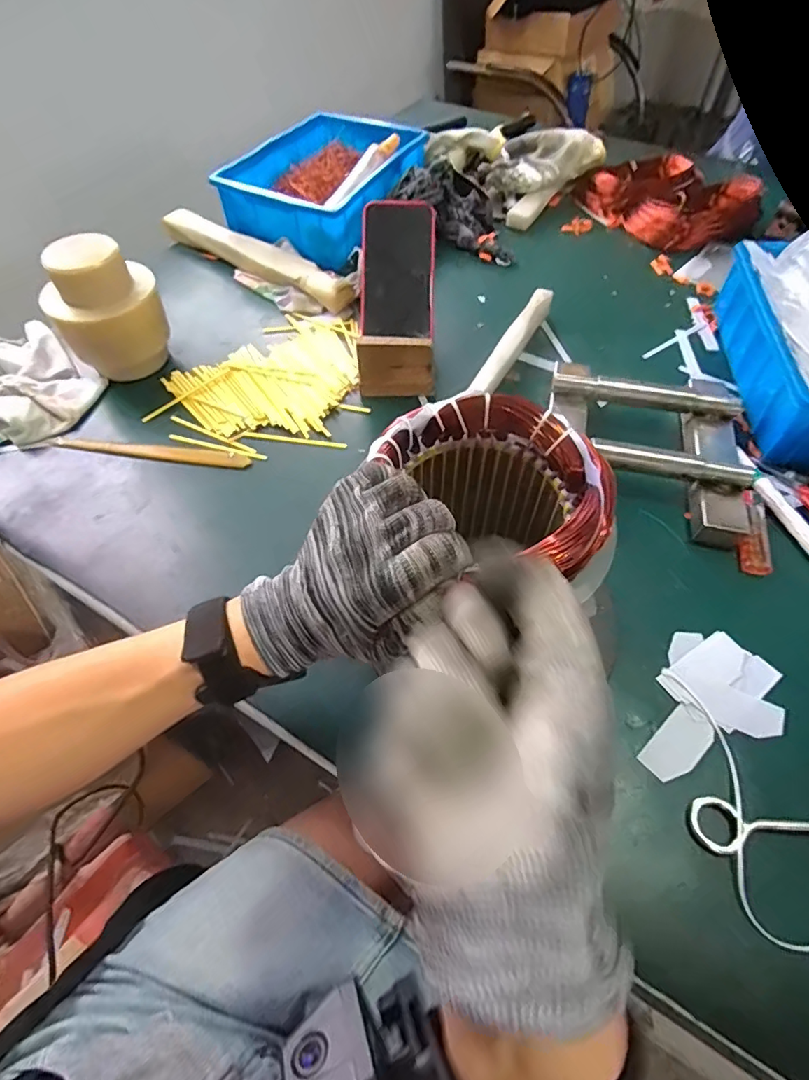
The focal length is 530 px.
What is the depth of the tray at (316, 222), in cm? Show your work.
Edge pixels: (210, 175), (404, 175)
True size ≈ 28.3 cm
Apparent size = 404 − 210 = 194 px
Distance = focal length × true size ÷ apparent size = 530 × 28.3 ÷ 194 = 77.3 cm
